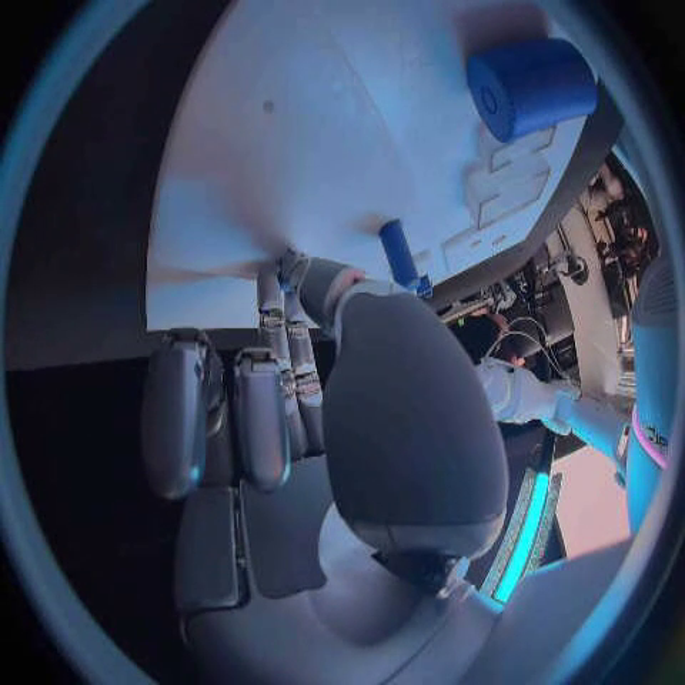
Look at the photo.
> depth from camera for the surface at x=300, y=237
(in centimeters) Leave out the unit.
11.7
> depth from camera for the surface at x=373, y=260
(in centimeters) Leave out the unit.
17.5
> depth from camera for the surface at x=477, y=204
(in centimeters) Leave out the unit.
10.4
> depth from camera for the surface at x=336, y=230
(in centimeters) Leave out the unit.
12.2
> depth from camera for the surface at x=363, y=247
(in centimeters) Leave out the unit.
15.0
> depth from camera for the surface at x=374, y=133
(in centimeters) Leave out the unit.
6.8
